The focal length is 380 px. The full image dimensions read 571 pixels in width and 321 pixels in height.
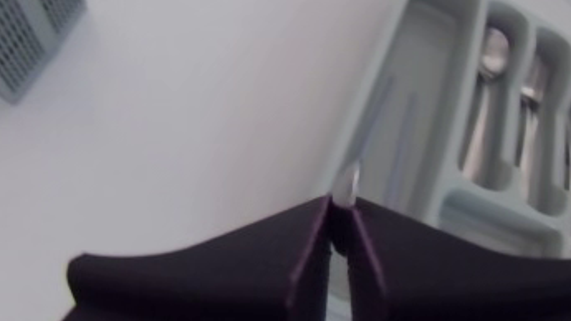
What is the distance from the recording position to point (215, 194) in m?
0.296

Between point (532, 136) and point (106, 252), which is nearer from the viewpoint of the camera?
point (106, 252)

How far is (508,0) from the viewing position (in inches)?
13.31

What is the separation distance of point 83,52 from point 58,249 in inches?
7.67

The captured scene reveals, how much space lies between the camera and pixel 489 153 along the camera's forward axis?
321mm

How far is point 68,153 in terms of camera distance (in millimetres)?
297

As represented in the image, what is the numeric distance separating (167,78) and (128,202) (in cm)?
12.0

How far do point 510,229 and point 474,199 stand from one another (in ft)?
0.169

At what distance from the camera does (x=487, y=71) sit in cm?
35.1

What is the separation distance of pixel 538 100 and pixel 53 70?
0.523 meters

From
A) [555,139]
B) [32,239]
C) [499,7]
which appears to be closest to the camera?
[32,239]

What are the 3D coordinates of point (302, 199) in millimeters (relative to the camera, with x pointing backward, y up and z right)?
(-300, -31, 13)

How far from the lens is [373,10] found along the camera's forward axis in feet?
1.267

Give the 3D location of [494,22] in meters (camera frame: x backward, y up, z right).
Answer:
(-0.353, 0.151, 0.231)

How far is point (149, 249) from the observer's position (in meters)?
0.275

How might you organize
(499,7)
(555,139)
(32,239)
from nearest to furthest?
(32,239)
(555,139)
(499,7)

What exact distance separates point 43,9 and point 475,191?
1.360ft

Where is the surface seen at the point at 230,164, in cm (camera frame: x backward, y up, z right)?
(-30.7, -0.4, -4.5)

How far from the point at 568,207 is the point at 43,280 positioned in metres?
0.447

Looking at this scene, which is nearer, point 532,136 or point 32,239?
point 32,239

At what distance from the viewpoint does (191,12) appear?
364 millimetres

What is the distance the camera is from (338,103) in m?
0.337

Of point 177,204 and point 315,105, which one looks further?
point 315,105
